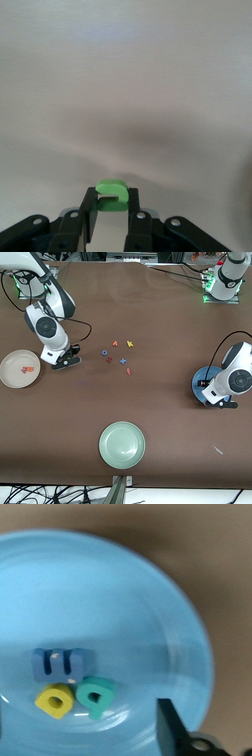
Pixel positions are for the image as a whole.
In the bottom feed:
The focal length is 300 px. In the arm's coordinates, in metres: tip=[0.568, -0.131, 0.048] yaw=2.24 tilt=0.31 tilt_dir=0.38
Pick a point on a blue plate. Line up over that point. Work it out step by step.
Blue plate: pixel (42, 585)
Going straight down, the gripper lands at: (88, 660)
Offset right in the picture ~ -0.028 m
Offset up in the picture ~ 0.054 m
Picture right, in the arm's axes = (cos(yaw), sin(yaw)) = (cos(2.24), sin(2.24)) = (-0.620, 0.784)
Picture up, in the arm's axes = (-sin(yaw), cos(yaw)) = (-0.784, -0.620)
Move = offset right * picture right + offset up * picture up = -0.028 * (-0.620, 0.784) + 0.054 * (-0.784, -0.620) = (-0.025, -0.055) m
New position = tip + move = (0.568, -0.131) + (-0.025, -0.055) = (0.543, -0.186) m
Length of the move = sqrt((-0.025)**2 + (-0.055)**2) = 0.060 m
Lined up before the move (within 0.02 m)? 0.060 >= 0.02, so no
